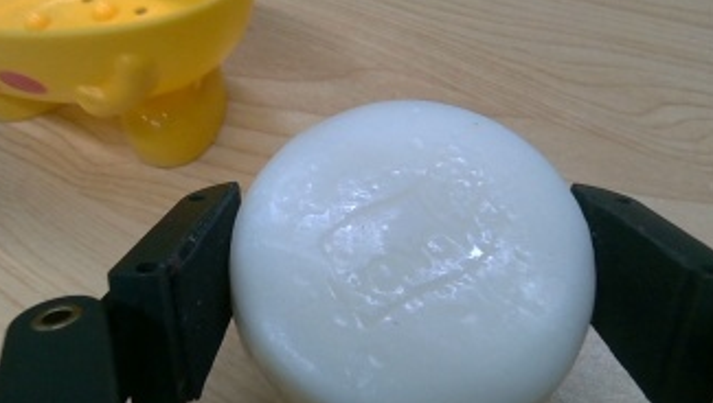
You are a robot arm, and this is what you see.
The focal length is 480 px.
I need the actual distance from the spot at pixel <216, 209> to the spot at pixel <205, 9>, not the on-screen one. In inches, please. Just about 1.9 in.
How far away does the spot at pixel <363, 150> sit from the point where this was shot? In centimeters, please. Roughly 8.3 cm.
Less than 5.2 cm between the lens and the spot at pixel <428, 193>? No
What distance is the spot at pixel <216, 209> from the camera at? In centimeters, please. 8.4 cm or so.
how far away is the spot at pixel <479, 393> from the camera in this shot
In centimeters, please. It's roughly 6.7 cm from the lens.
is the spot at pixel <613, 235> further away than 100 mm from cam No
